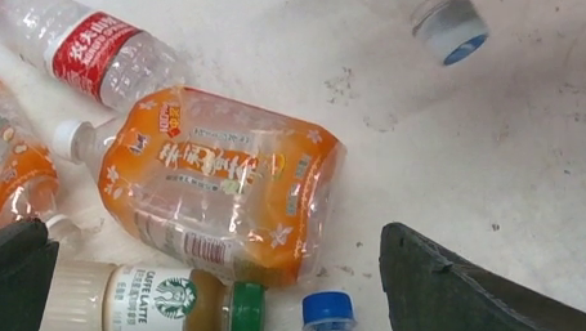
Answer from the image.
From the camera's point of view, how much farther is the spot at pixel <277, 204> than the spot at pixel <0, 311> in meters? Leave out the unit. 0.226
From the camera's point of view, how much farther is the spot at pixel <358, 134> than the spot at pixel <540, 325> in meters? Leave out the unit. 0.352
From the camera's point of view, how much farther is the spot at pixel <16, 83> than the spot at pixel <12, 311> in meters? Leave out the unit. 0.346
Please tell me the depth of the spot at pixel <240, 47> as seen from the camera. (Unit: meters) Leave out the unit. 0.480
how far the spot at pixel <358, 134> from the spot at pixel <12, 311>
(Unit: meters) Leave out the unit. 0.344
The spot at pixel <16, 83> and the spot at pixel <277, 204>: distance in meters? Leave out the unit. 0.279
